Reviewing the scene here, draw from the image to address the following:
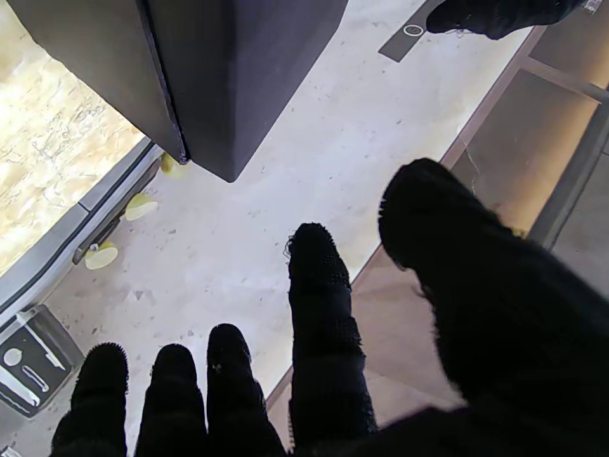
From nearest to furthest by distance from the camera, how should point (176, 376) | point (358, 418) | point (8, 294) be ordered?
point (358, 418) < point (176, 376) < point (8, 294)

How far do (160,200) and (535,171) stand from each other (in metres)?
0.483

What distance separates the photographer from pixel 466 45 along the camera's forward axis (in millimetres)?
547

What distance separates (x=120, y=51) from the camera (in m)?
0.147

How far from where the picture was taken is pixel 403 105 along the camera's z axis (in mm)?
503

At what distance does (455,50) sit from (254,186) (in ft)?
1.208

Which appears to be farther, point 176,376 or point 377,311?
point 377,311

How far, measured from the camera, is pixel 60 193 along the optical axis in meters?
0.348

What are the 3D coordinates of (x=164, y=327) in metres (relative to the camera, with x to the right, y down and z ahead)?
(-0.166, 0.117, 0.393)

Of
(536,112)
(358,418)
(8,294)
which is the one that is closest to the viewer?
(358,418)

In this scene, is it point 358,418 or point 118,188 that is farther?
point 118,188

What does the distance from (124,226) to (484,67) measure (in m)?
0.555

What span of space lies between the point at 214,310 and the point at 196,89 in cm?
30.4

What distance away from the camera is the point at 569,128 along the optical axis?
0.499 m

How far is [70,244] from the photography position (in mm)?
416

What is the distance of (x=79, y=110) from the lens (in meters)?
0.296

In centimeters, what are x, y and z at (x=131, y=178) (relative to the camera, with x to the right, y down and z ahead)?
(-23.5, -6.9, 44.6)

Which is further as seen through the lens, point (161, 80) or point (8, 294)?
point (8, 294)

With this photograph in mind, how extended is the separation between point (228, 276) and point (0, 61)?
28.8cm

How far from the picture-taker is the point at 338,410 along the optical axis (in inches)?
3.81

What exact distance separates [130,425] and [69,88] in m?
0.358

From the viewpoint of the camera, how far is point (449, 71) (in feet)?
1.732

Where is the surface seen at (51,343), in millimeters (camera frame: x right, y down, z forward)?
(-310, 141, 388)
